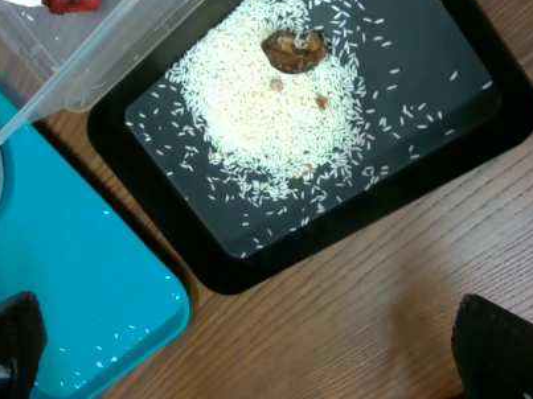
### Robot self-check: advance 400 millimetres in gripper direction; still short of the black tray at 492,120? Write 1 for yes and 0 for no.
0

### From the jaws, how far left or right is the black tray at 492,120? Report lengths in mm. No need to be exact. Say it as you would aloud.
Right one hundred sixty-five millimetres

